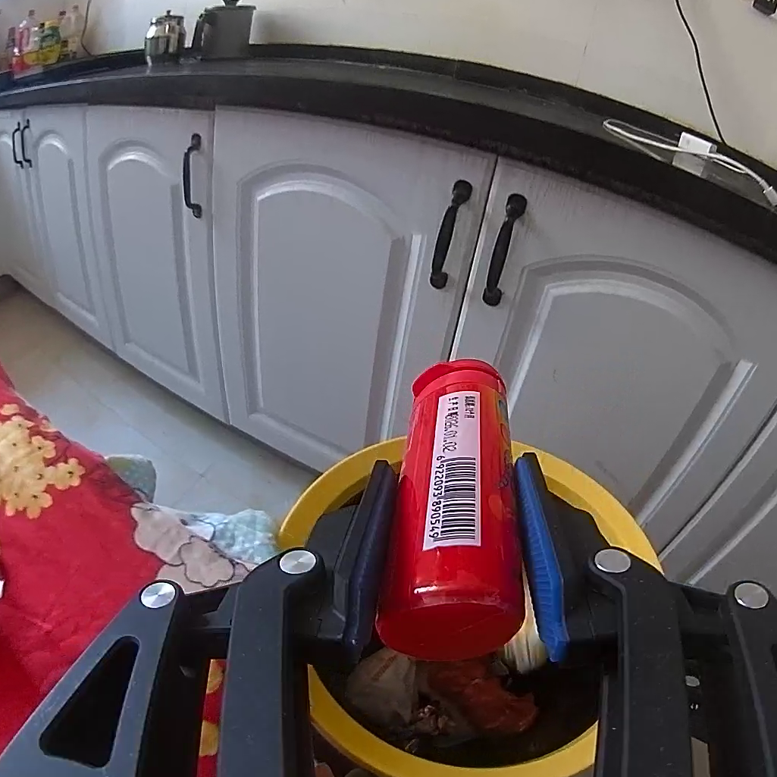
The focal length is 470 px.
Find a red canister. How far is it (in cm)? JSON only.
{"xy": [451, 602], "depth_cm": 7.9}
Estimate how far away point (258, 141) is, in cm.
50.7
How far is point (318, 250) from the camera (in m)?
0.56
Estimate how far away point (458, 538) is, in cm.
9.0
